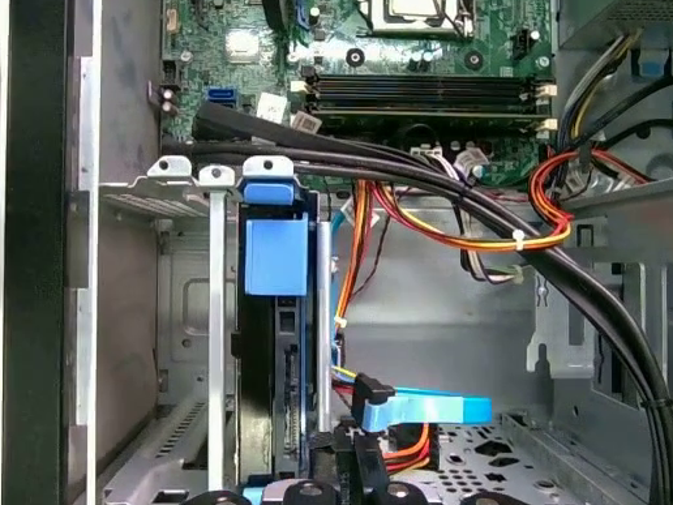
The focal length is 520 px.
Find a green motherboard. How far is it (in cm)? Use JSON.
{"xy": [219, 41], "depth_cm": 31.9}
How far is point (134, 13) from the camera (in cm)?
27.3
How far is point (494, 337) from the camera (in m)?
0.336
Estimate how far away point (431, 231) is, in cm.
24.5
